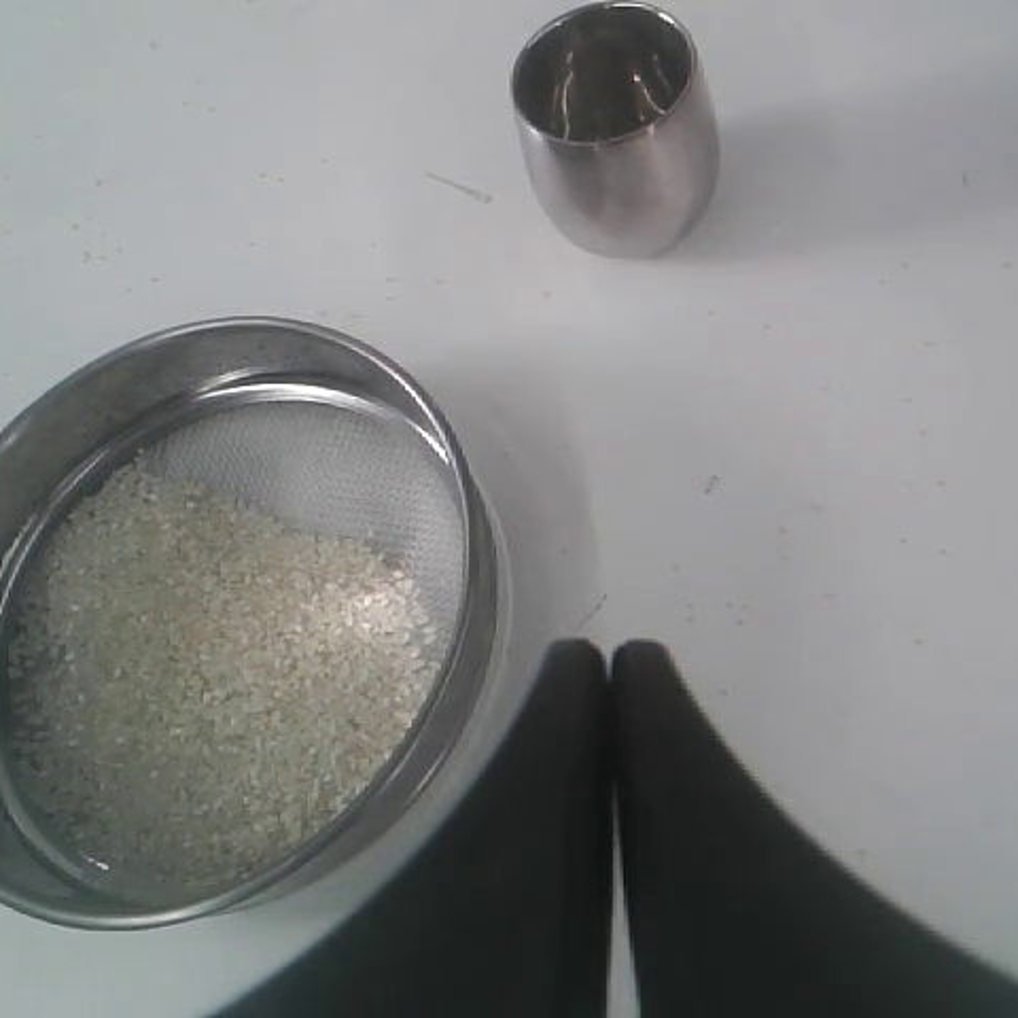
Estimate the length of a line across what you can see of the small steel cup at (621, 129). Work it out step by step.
Physical size ≈ 7.0 cm
Edges: (524, 154), (711, 107)
Size in the image = √((711 - 524)² + (154 - 107)²) = 193 px
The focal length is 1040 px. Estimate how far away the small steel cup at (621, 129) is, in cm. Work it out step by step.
Depth = focal length · physical size / size in the image = 1040 · 7.0 / 193 = 37.7 cm
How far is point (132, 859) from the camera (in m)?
0.35
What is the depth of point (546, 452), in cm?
39.7
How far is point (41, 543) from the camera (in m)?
0.41
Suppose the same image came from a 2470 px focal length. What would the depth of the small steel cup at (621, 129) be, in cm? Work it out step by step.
Depth = focal length · physical size / size in the image = 2470 · 7.0 / 193 = 89.6 cm
